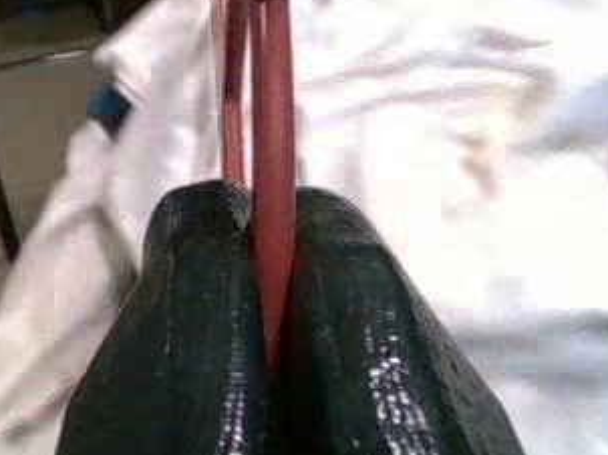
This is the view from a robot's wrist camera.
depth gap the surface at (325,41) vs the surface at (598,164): 4.7 cm
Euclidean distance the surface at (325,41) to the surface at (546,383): 14.0 cm
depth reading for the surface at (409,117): 23.7 cm
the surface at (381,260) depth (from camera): 7.5 cm
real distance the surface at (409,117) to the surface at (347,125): 1.8 cm
